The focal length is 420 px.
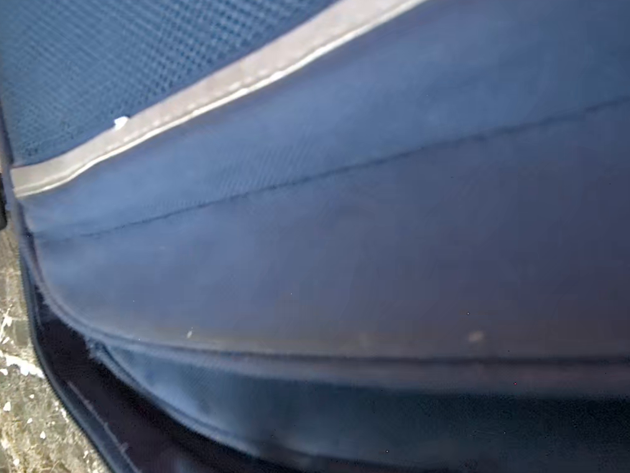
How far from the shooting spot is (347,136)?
2.91 inches

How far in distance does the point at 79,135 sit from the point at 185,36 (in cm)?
4.5

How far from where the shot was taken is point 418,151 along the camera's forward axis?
0.234ft

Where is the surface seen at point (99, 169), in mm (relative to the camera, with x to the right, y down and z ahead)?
(-57, -17, 103)

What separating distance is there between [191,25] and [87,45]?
1.51 inches

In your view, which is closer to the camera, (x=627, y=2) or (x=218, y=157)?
(x=627, y=2)

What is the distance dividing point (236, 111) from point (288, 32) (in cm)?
1.6

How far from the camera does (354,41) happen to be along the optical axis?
6.9cm

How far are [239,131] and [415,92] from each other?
32 millimetres

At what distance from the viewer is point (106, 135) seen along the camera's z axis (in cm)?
10.0

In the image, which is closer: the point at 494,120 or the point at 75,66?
the point at 494,120

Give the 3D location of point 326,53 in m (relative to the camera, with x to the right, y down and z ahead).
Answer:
(0.001, -0.027, 0.071)

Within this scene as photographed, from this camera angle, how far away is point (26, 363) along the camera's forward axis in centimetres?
23.6

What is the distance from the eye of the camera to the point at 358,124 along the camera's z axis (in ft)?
0.238

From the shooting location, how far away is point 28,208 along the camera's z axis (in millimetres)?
124

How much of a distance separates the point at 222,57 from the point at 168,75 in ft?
0.052

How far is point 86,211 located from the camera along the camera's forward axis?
0.111 metres

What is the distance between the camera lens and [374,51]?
0.224 feet

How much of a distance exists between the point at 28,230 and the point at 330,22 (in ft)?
0.392

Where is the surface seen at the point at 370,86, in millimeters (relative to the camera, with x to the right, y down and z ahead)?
(8, -21, 70)

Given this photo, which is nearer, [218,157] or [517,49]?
[517,49]
